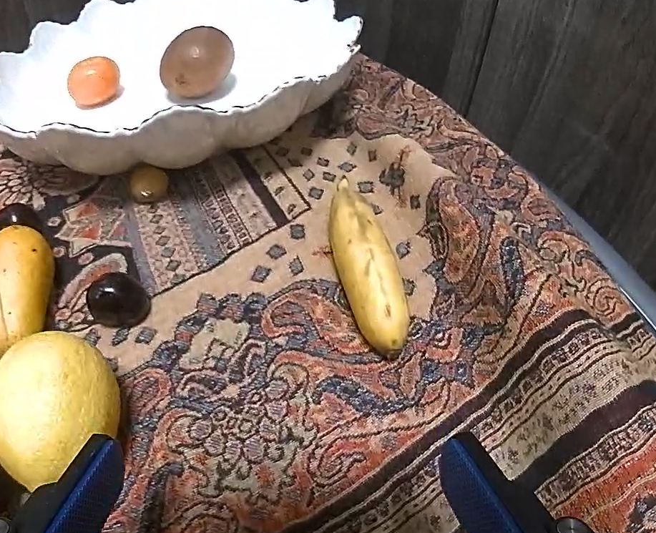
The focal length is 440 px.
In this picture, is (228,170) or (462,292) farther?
(228,170)

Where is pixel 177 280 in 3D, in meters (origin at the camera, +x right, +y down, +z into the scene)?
(-0.075, 0.006, 0.212)

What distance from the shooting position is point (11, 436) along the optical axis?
0.110 meters

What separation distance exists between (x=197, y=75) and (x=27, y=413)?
0.252 metres

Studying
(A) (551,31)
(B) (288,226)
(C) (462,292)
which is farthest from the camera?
(A) (551,31)

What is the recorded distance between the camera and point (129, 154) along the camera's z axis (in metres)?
0.214

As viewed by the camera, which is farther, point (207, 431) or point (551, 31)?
point (551, 31)

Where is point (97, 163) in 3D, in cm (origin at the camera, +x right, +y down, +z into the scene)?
(-12.4, -6.0, 21.4)

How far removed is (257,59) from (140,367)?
0.281m

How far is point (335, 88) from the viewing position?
26.5cm

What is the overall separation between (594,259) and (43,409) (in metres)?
0.278

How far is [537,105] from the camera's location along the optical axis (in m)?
0.338

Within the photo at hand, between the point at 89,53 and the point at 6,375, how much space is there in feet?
1.078

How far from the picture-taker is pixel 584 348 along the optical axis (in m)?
0.154

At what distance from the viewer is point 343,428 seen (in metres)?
0.170

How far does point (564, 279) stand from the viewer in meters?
0.222

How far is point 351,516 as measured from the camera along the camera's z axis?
0.481 feet

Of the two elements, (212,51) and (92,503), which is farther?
(212,51)

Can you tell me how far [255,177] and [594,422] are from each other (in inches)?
8.80

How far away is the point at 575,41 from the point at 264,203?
276 mm

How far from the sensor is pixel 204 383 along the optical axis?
177 mm

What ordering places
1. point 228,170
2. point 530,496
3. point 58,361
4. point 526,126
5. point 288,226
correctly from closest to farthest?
point 530,496 < point 58,361 < point 288,226 < point 228,170 < point 526,126

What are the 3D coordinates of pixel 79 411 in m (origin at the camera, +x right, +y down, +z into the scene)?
(-0.081, 0.046, 0.122)
